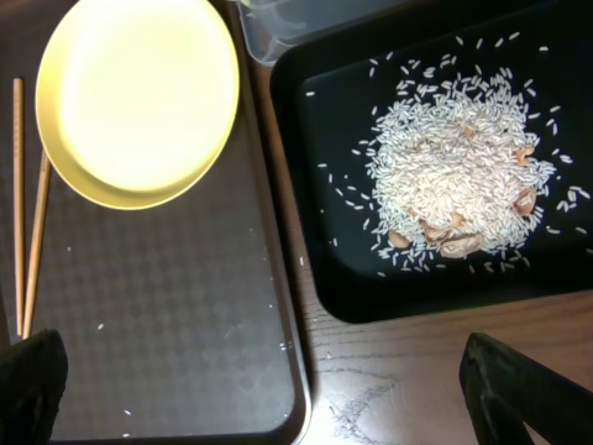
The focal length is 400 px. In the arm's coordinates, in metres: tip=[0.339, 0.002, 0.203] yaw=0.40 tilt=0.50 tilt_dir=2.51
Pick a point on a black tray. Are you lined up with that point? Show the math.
Black tray: at (589, 74)
Going straight down, the gripper lands at: (336, 266)
Error right in the image ≈ 0.157 m
Error up in the image ≈ 0.127 m
Image right, in the arm's axes = (cos(yaw), sin(yaw)) = (cos(0.40), sin(0.40)) = (0.921, 0.389)
Image up, in the arm's axes = (-sin(yaw), cos(yaw)) = (-0.389, 0.921)
Move = error right * image right + error up * image up = 0.157 * (0.921, 0.389) + 0.127 * (-0.389, 0.921) = (0.095, 0.178) m
Target = tip + move = (0.339, 0.002) + (0.095, 0.178) = (0.434, 0.180) m
Length of the move = sqrt(0.095^2 + 0.178^2) = 0.202 m
Lined up (within 0.02 m)? 0.202 >= 0.02, so no
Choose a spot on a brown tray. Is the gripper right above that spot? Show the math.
Brown tray: at (167, 272)
Going straight down, the gripper lands at: (336, 266)
Error right in the image ≈ -0.139 m
Error up in the image ≈ -0.011 m
Image right, in the arm's axes = (cos(yaw), sin(yaw)) = (cos(0.40), sin(0.40)) = (0.921, 0.389)
Image up, in the arm's axes = (-sin(yaw), cos(yaw)) = (-0.389, 0.921)
Move = error right * image right + error up * image up = -0.139 * (0.921, 0.389) + (-0.011) * (-0.389, 0.921) = (-0.124, -0.064) m
Target = tip + move = (0.339, 0.002) + (-0.124, -0.064) = (0.215, -0.062) m
Length of the move = sqrt((-0.124)^2 + (-0.064)^2) = 0.140 m
Lined up (within 0.02 m)? 0.140 >= 0.02, so no
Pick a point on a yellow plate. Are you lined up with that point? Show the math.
Yellow plate: at (140, 76)
Going straight down, the gripper lands at: (336, 266)
Error right in the image ≈ -0.163 m
Error up in the image ≈ 0.155 m
Image right, in the arm's axes = (cos(yaw), sin(yaw)) = (cos(0.40), sin(0.40)) = (0.921, 0.389)
Image up, in the arm's axes = (-sin(yaw), cos(yaw)) = (-0.389, 0.921)
Move = error right * image right + error up * image up = -0.163 * (0.921, 0.389) + 0.155 * (-0.389, 0.921) = (-0.210, 0.079) m
Target = tip + move = (0.339, 0.002) + (-0.210, 0.079) = (0.129, 0.081) m
Length of the move = sqrt((-0.210)^2 + 0.079^2) = 0.224 m
Lined up (within 0.02 m)? 0.224 >= 0.02, so no
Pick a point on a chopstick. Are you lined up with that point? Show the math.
Chopstick: at (19, 152)
Going straight down, the gripper lands at: (336, 266)
Error right in the image ≈ -0.293 m
Error up in the image ≈ 0.097 m
Image right, in the arm's axes = (cos(yaw), sin(yaw)) = (cos(0.40), sin(0.40)) = (0.921, 0.389)
Image up, in the arm's axes = (-sin(yaw), cos(yaw)) = (-0.389, 0.921)
Move = error right * image right + error up * image up = -0.293 * (0.921, 0.389) + 0.097 * (-0.389, 0.921) = (-0.308, -0.025) m
Target = tip + move = (0.339, 0.002) + (-0.308, -0.025) = (0.031, -0.023) m
Length of the move = sqrt((-0.308)^2 + (-0.025)^2) = 0.309 m
Lined up (within 0.02 m)? 0.309 >= 0.02, so no
